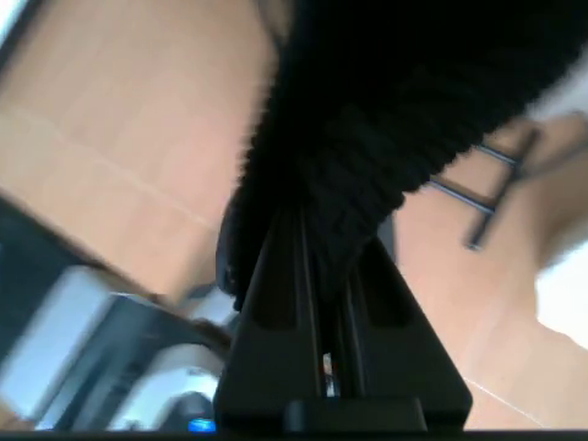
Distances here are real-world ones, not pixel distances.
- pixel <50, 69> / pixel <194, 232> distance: 91 cm.
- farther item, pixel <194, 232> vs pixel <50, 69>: Pixel <50, 69>.
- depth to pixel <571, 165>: 120 cm.
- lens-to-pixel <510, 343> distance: 115 cm.
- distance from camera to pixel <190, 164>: 137 cm.
